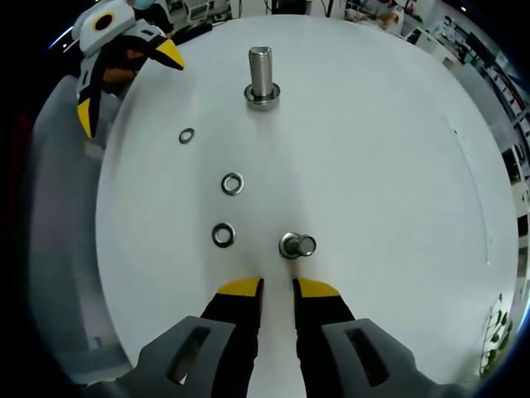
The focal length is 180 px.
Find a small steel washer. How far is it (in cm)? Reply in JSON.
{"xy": [224, 225], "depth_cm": 13.3}
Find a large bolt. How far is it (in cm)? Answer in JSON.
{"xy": [262, 94], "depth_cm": 14.6}
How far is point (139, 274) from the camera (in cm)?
12.2
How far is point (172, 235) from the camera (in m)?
0.132
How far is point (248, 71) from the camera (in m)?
0.184
